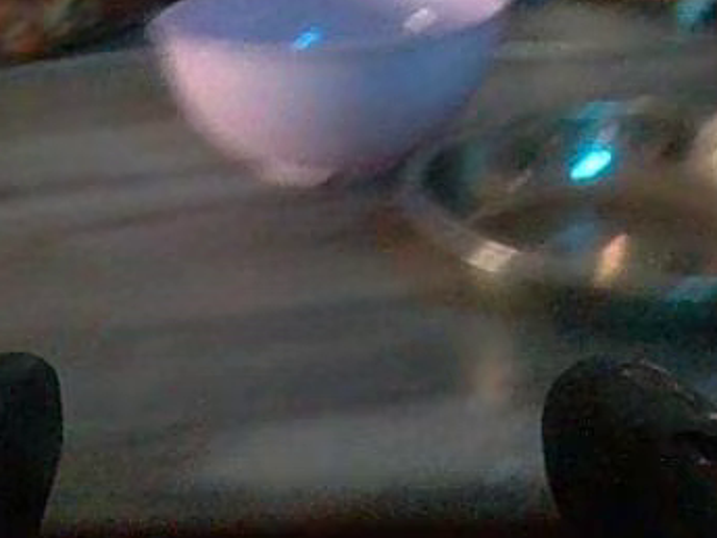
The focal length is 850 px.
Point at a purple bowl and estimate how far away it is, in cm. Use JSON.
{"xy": [353, 80], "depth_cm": 30.1}
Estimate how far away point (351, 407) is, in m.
0.239
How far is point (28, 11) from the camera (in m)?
0.581
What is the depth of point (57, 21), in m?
0.588
